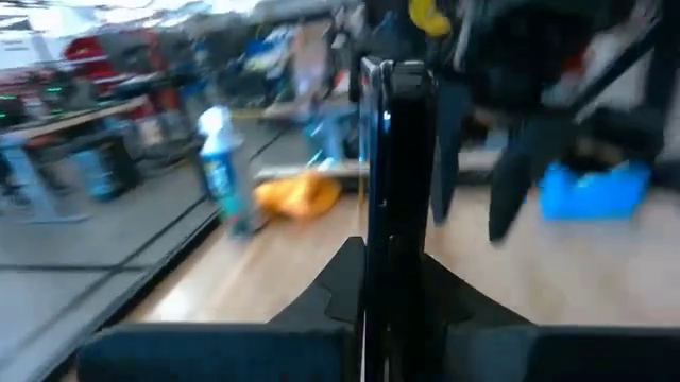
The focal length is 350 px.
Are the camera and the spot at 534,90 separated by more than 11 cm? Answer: Yep.
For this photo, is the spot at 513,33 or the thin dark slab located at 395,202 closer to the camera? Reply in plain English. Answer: The closer one is the thin dark slab located at 395,202.
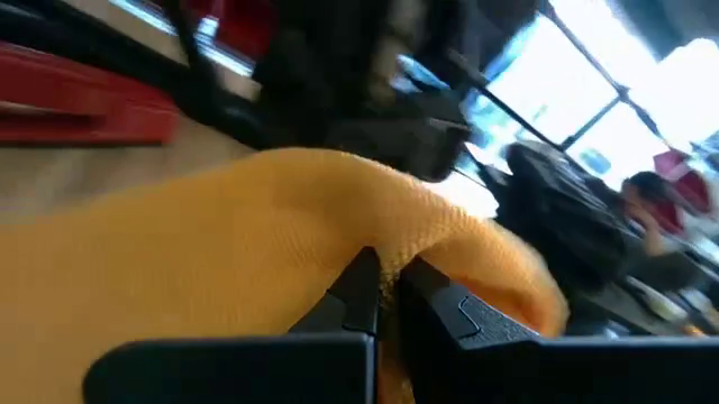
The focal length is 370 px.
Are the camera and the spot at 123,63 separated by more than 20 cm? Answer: Yep.
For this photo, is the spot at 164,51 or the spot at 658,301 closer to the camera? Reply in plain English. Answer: The closer one is the spot at 164,51.
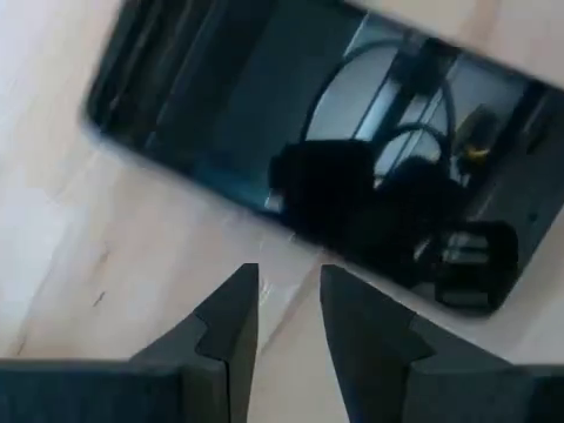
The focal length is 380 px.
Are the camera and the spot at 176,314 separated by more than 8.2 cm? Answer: Yep.
